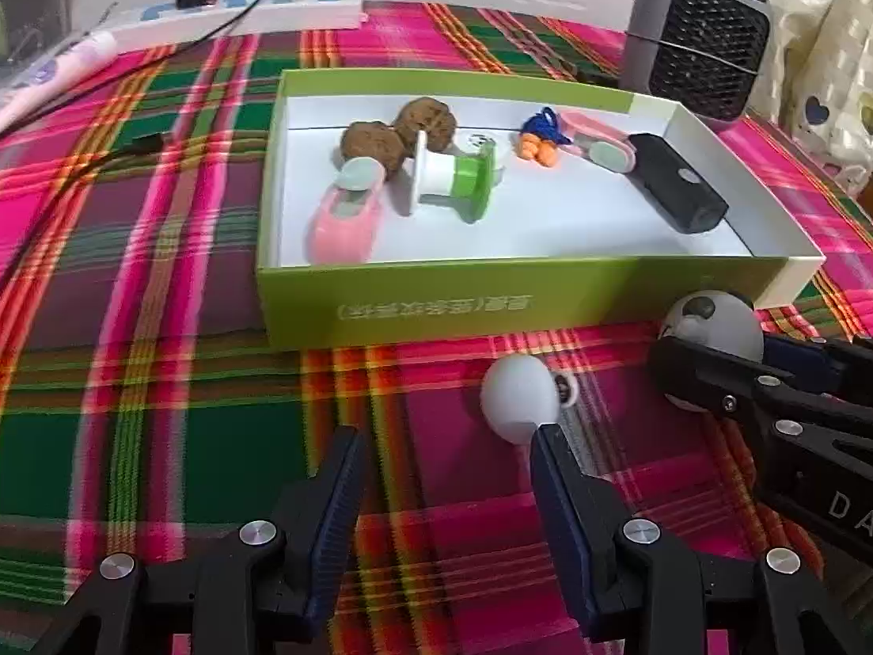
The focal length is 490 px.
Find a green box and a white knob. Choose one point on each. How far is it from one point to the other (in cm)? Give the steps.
Green box: at (527, 299), depth ≈ 15.3 cm
White knob: at (521, 410), depth ≈ 12.9 cm
Gap in the image plane ≈ 3.1 cm
Depth gap = 15.3 - 12.9 = 2.4 cm
Distance = sqrt(gap in the image plane^2 + depth gap^2) = sqrt(3.1^2 + 2.4^2) = 3.9 cm
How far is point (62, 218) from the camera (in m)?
0.173
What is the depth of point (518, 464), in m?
0.136
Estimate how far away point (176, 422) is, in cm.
12.7
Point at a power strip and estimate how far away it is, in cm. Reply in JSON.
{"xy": [256, 6], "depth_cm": 33.3}
